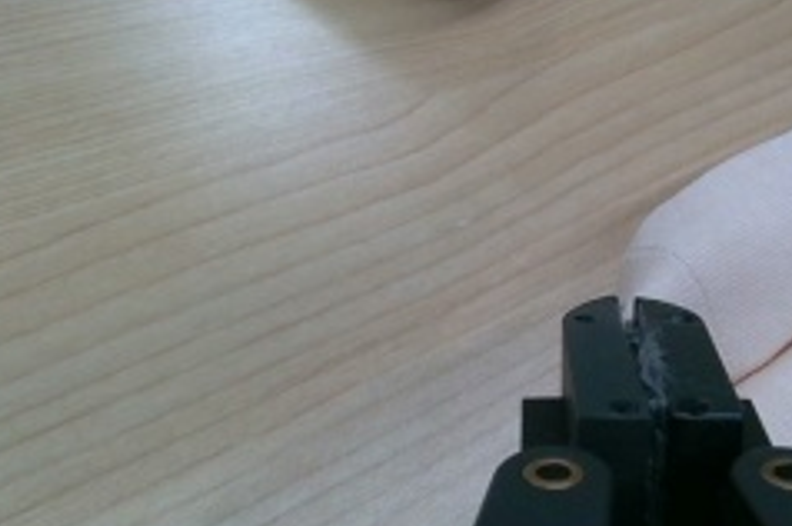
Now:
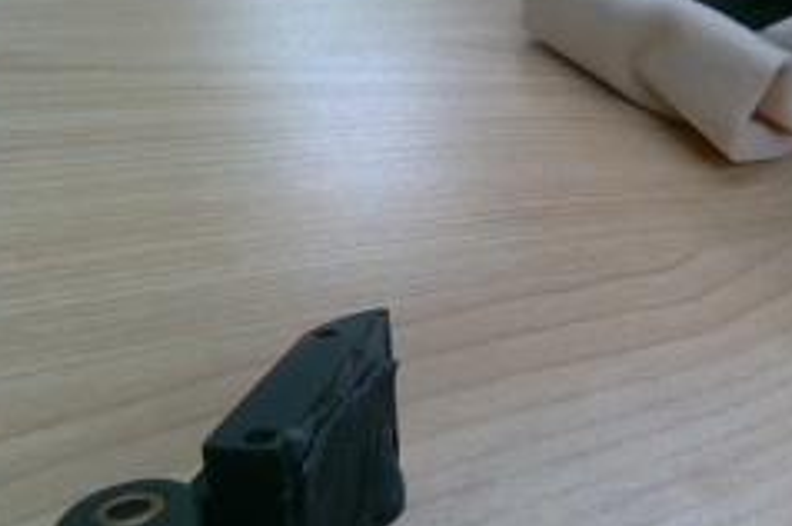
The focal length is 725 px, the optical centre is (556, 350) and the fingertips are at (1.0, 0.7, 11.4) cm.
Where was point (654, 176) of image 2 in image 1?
[383, 24]
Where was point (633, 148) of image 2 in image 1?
out of view
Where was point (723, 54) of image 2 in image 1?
out of view
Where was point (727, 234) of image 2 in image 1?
[462, 74]
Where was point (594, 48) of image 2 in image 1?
out of view
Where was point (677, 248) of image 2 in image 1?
[401, 98]
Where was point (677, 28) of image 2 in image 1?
out of view
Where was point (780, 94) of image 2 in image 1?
out of view
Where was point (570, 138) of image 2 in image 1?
out of view
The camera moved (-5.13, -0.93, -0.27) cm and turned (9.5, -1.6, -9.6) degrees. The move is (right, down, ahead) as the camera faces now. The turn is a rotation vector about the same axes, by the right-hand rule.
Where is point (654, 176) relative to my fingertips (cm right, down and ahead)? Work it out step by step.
Same point in image 1: (383, 24)
Lens distortion: small
Corrected for the turn = (383, 24) rotated by (-9.5, 1.6, 9.6) degrees = (457, 140)
Shift in x = 457 - 654 = -197 px
Pixels from centre = 457 - 556 = -99 px
Depth = (focal length × move right - pixels from centre × move ahead) / shift = (725 × (-5.13) - (-99) × (-0.27)) / (-197) = (-3719.25 - 26.73) / (-197) = -3745.98 / (-197) = 19.0 cm
Right of the camera = (x - centre x) × depth / focal length = (654 - 556) × 19.0 / 725 = 2.6 cm
Down from the camera = (y - centre y) × depth / focal length = (176 - 350) × 19.0 / 725 = -4.6 cm
From the fingertips = (right, down, depth) - fingertips = (2.6, -4.6, 19.0) - (1.0, 0.7, 11.4) = (1.6, -5.3, 7.6) cm
Is that point where the fingertips would close? no
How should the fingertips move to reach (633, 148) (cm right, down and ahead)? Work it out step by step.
Same point in image 1: out of view, so can't triangulate
Depth by eye ≈ 19.6 cm
Right of the camera = (x - centre x) × depth / focal length = (633 - 556) × 19.6 / 725 = 2.1 cm
Down from the camera = (y - centre y) × depth / focal length = (148 - 350) × 19.6 / 725 = -5.5 cm
From the fingertips = (right, down, depth) - fingertips = (2.1, -5.5, 19.6) - (1.0, 0.7, 11.4) = (1.1, -6.2, 8.2) cm
Is that point where the fingertips would close? no
